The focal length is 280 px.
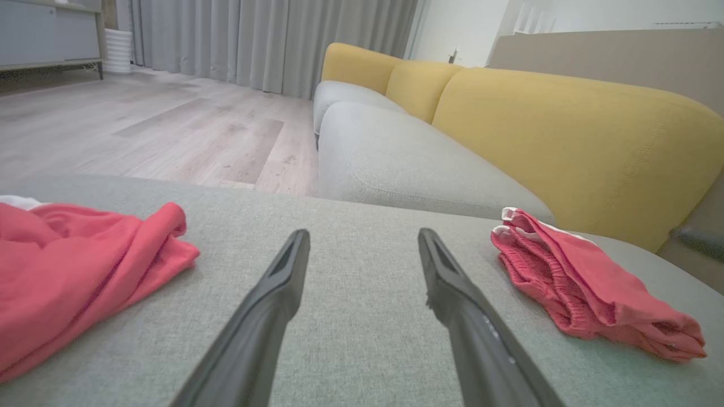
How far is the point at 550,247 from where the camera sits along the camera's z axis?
0.849ft

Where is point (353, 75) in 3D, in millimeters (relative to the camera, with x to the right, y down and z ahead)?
(-81, -1332, 2585)

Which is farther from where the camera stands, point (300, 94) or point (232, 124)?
point (300, 94)

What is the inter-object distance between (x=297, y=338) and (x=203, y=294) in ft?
0.246

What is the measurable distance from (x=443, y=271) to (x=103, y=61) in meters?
3.160

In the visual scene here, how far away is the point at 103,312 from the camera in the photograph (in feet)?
0.509

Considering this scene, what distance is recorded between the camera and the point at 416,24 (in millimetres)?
3113

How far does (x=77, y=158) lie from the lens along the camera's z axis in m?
1.020

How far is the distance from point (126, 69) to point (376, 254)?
10.936ft

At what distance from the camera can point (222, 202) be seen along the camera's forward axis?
1.013 ft

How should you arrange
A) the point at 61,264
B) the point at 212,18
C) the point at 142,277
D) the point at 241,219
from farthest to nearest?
the point at 212,18 → the point at 241,219 → the point at 142,277 → the point at 61,264

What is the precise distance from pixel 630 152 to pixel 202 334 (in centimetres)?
85.9

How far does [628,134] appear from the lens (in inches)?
23.96

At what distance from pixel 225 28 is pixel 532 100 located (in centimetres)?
338.1

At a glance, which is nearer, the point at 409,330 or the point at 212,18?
the point at 409,330

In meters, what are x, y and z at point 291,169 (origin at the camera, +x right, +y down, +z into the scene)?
(-0.361, -0.239, 1.397)

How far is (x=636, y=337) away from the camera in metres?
0.231

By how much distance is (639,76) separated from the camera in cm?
85.0

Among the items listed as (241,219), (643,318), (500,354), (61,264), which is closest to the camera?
(500,354)

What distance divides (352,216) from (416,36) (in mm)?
3434

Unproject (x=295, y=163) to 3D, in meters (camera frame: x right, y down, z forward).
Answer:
(-0.358, -0.284, 1.480)

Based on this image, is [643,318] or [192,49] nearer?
[643,318]

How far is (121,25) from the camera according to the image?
2.571 m
